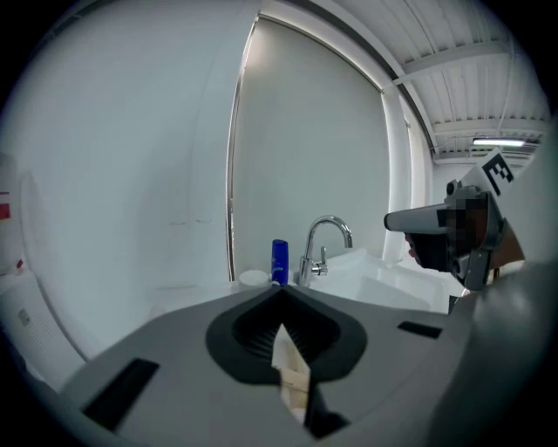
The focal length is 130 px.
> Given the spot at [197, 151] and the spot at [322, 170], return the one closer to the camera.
the spot at [197, 151]
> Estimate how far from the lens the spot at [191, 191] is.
11.7 inches
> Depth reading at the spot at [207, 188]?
12.4 inches
